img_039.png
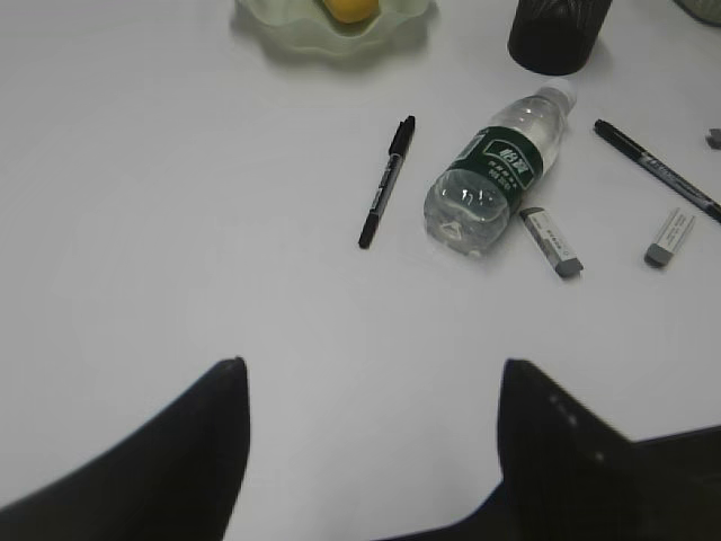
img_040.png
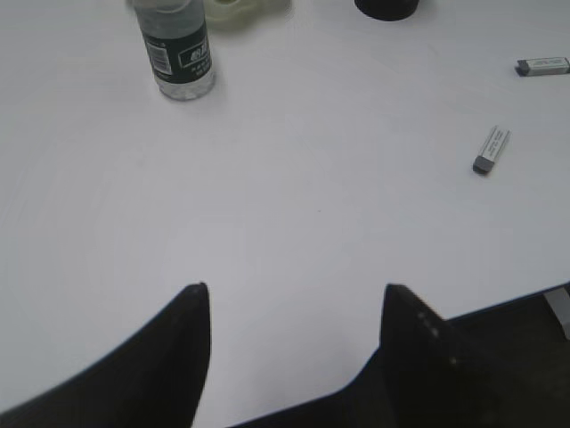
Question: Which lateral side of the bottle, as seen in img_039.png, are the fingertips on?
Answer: left

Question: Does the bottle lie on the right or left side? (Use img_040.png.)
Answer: left

